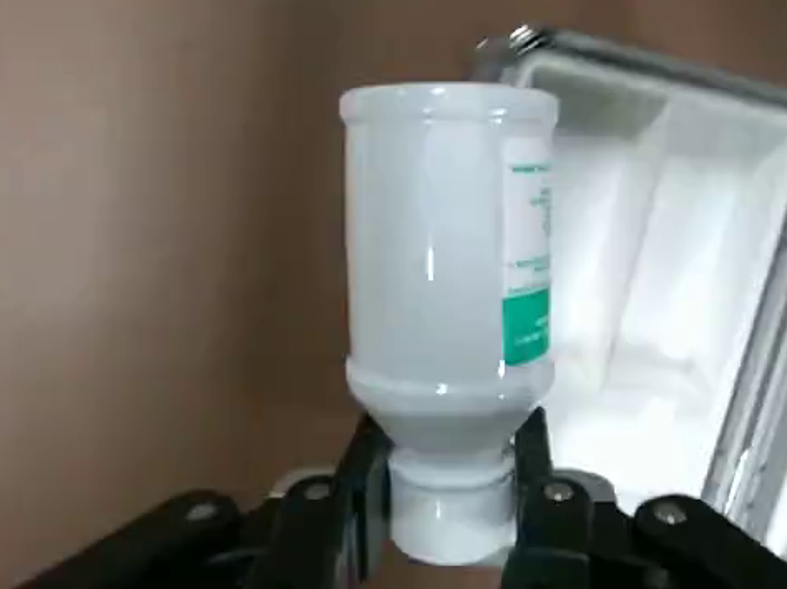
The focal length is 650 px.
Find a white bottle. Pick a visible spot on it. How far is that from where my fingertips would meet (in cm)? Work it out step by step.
Where the fingertips would meet: at (456, 438), depth: about 15.6 cm
White bottle: at (449, 158), depth: about 11.9 cm
Ahead = object depth - fingertip depth = 11.9 - 15.6 = -3.7 cm
Right of the fingertips: about 0.1 cm
Down from the fingertips: about -6.4 cm
Distance = sqrt(ahead^2 + right^2 + down^2) = sqrt((-3.7)^2 + 0.1^2 + (-6.4)^2) = 7.4 cm
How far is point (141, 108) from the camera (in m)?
0.347
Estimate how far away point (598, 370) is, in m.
0.306
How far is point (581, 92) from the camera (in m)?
0.270
